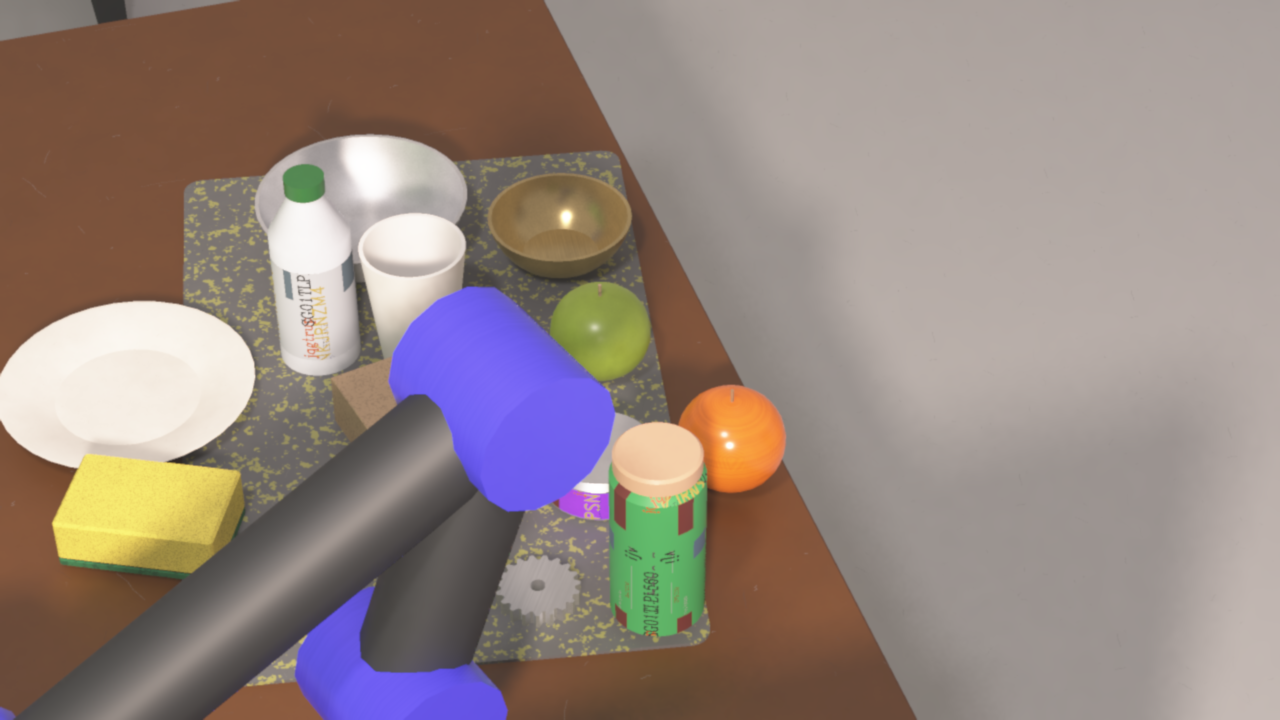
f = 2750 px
(1) Could you estimate how far the jar at (657, 529) is from the camera?
Solution: ~1.79 m
(2) whether the bowl at (559, 223) is farther from the viewer than pixel (515, 362)
Solution: yes
(3) Give me the range from the camera to the plate at (126, 383).
Solution: ~2.05 m
